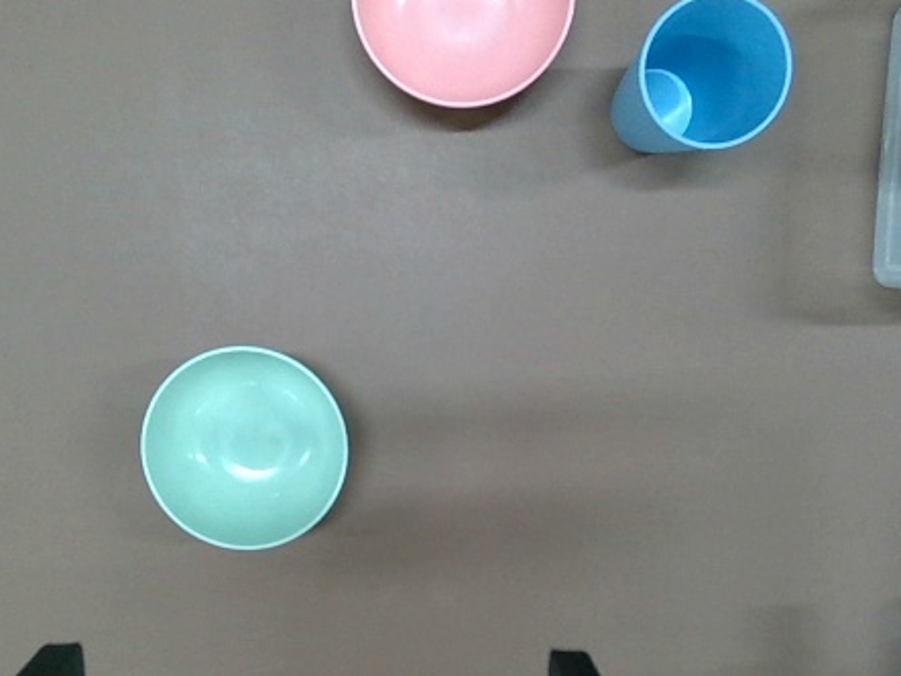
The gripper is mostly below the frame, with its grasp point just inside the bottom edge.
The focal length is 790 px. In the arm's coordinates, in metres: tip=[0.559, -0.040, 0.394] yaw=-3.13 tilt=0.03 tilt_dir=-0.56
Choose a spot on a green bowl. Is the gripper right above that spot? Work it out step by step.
Green bowl: pixel (245, 432)
Spot straight below the gripper: (367, 406)
Offset right in the picture ~ -0.087 m
Offset up in the picture ~ -0.017 m
Picture right, in the arm's axes = (cos(yaw), sin(yaw)) = (cos(-3.13), sin(-3.13)) = (-1.000, -0.012)
Picture up, in the arm's axes = (-sin(yaw), cos(yaw)) = (0.012, -1.000)
Move = offset right * picture right + offset up * picture up = -0.087 * (-1.000, -0.012) + (-0.017) * (0.012, -1.000) = (0.087, 0.018) m
Target = tip + move = (0.559, -0.040) + (0.087, 0.018) = (0.646, -0.022) m
Length of the move = sqrt(0.087**2 + 0.018**2) = 0.089 m
Lined up (within 0.02 m)? 0.089 >= 0.02, so no
